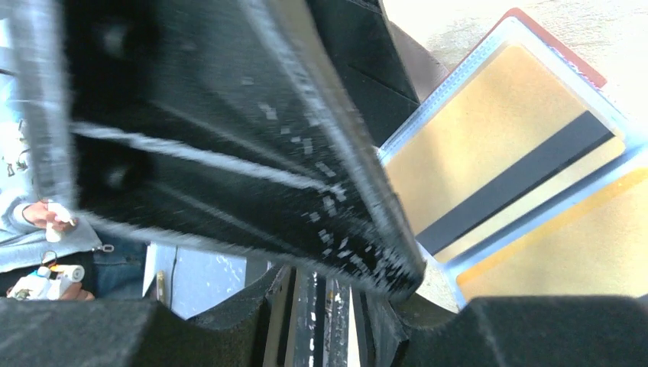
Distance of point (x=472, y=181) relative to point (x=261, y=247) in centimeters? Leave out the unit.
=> 12.4
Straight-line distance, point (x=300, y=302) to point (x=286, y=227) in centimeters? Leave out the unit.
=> 20.3
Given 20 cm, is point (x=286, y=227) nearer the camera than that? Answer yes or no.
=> Yes
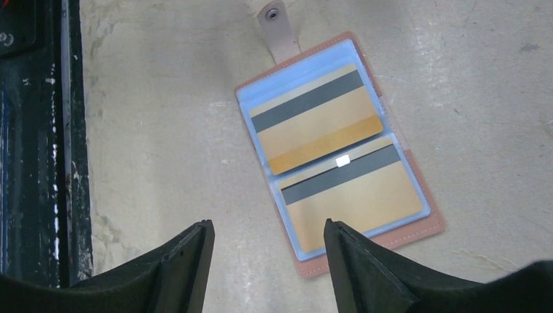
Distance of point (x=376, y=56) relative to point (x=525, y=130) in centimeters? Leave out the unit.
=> 11.2
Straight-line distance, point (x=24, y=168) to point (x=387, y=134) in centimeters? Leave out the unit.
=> 34.3
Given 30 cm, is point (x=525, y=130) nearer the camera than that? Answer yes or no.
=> Yes
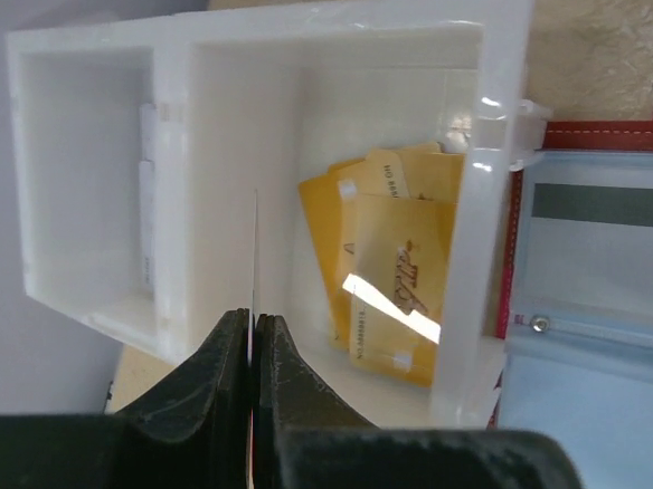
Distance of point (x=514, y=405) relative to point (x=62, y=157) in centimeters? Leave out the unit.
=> 25.5
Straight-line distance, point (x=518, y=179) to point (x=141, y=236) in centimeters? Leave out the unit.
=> 22.6
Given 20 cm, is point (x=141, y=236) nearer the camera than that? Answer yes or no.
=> No
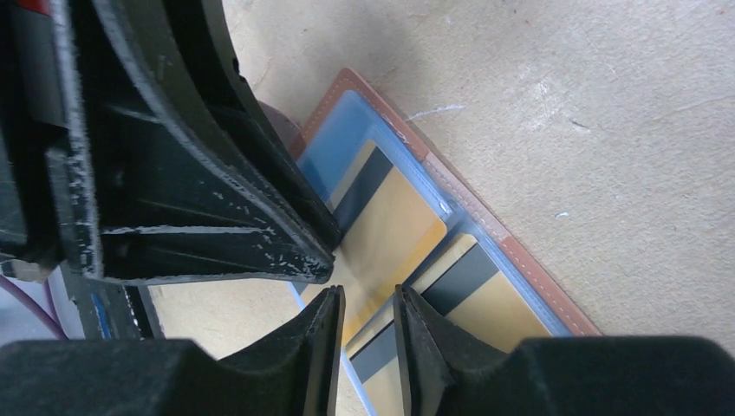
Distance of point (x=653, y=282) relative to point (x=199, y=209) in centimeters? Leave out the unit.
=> 14.5
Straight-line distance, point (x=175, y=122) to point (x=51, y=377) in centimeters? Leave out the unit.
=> 7.8
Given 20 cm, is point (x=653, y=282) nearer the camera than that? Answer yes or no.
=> Yes
